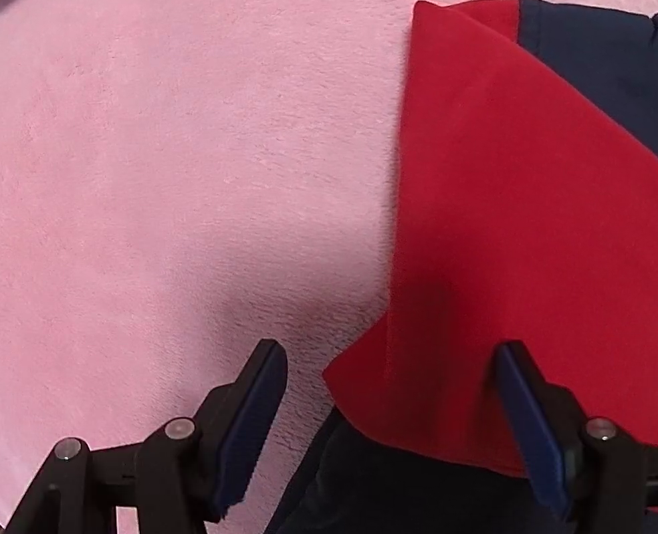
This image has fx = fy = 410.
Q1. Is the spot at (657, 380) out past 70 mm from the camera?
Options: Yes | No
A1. Yes

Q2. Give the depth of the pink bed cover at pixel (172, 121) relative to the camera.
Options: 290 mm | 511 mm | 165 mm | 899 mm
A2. 165 mm

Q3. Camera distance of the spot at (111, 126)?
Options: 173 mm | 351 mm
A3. 173 mm

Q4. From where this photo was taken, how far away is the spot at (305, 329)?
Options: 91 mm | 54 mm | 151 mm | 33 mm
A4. 151 mm

